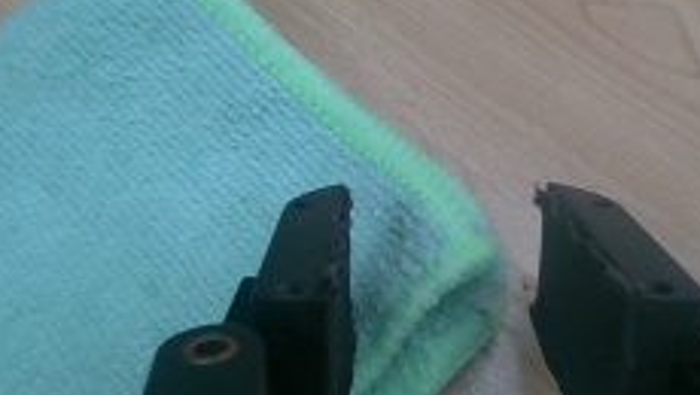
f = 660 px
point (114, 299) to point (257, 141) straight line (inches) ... 1.3
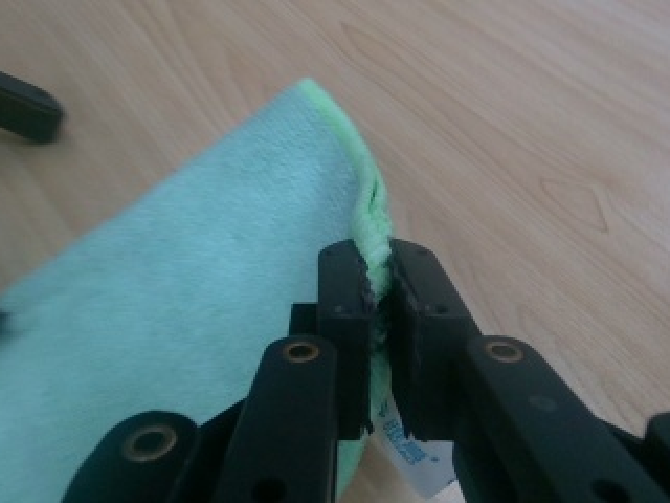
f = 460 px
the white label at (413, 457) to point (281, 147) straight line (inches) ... 5.1
